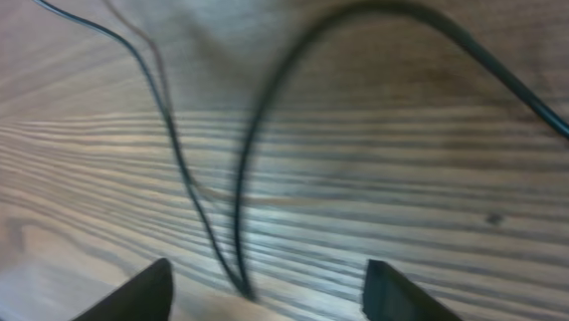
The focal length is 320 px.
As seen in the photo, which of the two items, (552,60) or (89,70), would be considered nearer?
(552,60)

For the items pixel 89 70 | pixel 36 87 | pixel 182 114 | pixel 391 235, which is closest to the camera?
pixel 391 235

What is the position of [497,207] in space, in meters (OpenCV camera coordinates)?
(0.079, 0.017, 0.121)

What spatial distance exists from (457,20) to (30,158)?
36.6 centimetres

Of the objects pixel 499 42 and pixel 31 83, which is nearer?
pixel 499 42

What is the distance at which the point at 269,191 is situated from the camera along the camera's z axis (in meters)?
0.171

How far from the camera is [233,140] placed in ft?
0.574

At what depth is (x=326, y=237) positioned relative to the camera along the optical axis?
160 millimetres

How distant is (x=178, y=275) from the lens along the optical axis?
8.93 inches

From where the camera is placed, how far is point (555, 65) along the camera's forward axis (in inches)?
4.11

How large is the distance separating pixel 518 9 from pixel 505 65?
0.057 feet

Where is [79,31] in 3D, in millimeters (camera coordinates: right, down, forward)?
(-146, -92, 222)

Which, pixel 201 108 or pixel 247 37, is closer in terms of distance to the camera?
pixel 247 37

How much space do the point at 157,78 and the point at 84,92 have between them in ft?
0.277

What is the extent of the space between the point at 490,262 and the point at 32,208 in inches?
15.68

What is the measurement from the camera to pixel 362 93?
0.136m

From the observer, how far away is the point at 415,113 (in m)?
0.127

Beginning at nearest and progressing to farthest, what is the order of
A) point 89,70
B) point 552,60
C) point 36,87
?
1. point 552,60
2. point 89,70
3. point 36,87

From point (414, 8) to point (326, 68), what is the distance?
0.040 metres

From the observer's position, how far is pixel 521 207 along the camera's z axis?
117mm

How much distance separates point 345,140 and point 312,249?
0.060 m

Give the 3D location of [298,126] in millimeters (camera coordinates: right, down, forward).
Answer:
(7, -16, 154)

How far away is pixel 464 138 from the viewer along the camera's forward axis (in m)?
0.121
